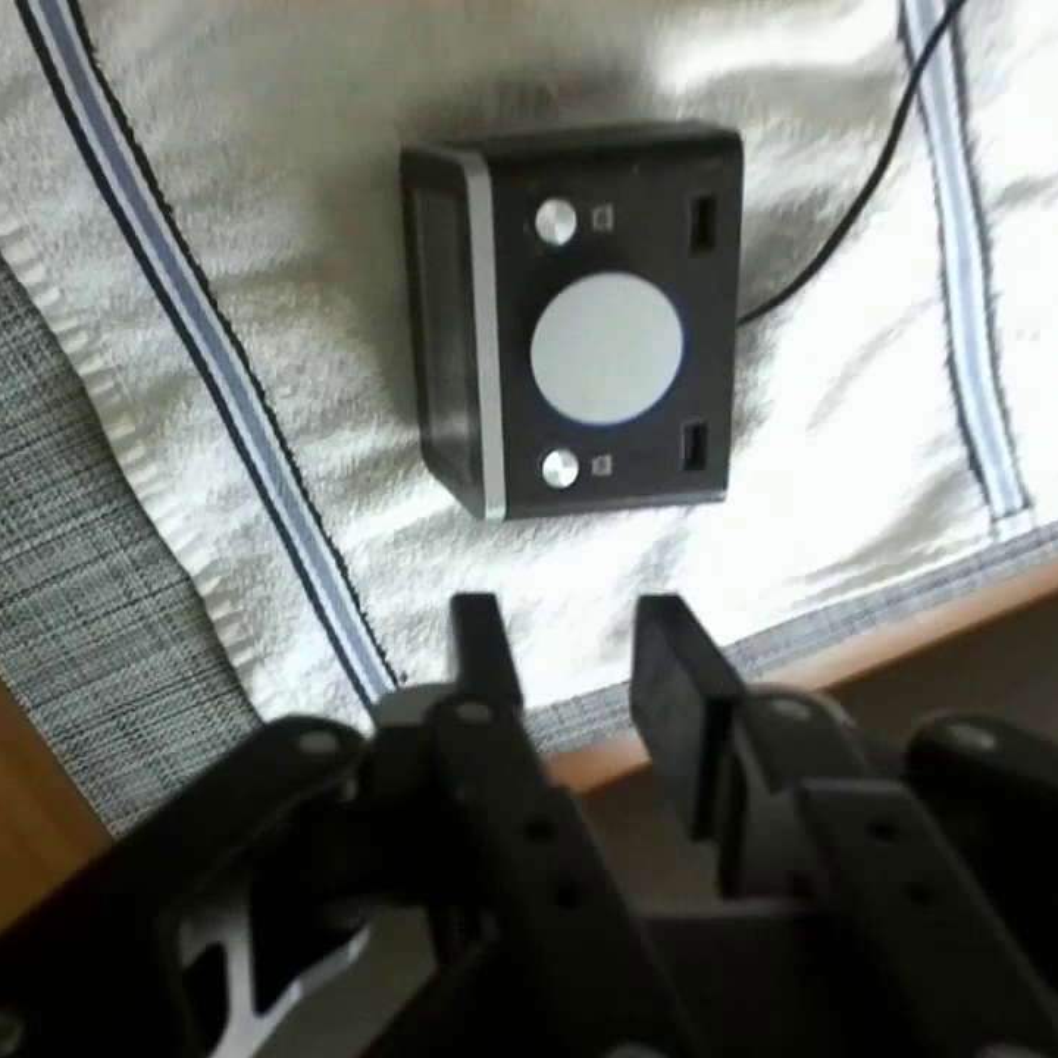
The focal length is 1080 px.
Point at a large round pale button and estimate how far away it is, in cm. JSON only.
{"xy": [607, 350], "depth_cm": 27.7}
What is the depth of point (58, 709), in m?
0.401
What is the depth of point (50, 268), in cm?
33.1
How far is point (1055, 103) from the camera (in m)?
0.322
